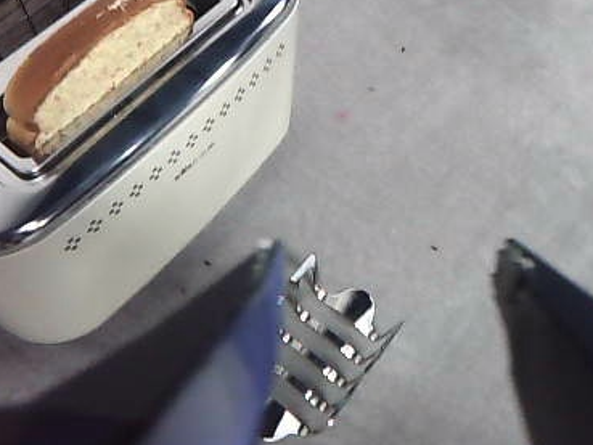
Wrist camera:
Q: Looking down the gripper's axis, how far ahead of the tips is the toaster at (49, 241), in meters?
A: ~0.194 meters
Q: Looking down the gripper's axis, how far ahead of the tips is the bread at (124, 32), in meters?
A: ~0.226 meters
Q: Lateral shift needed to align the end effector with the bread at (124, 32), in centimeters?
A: left by 12.7 centimeters
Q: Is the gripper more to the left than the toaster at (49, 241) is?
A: no
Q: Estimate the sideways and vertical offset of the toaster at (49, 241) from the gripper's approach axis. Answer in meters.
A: left by 0.164 meters / down by 0.107 meters
